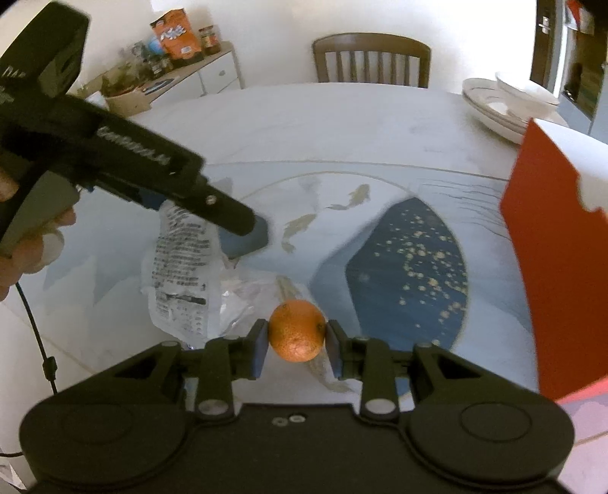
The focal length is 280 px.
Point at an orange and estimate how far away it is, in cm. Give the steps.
Position in the image: (296, 325)
Endpoints: (296, 299), (296, 362)
Span in the image = 362 - 299 = 63 px
True span ≈ 3.1 cm
Depth = focal length · true span / span in the image = 280 · 3.1 / 63 = 13.8 cm
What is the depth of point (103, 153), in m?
0.09
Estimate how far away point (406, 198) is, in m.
0.26
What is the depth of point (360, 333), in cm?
19.0
